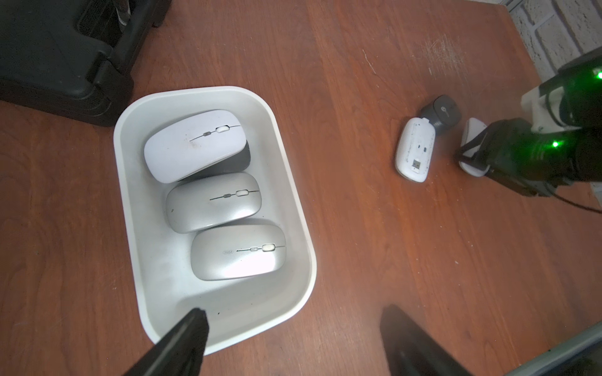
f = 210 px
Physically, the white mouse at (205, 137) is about 4.3 inches in length.
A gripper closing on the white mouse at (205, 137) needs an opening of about 2.3 inches.
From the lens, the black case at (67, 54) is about 8.4 inches away.
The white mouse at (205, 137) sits 9.4 inches from the camera.
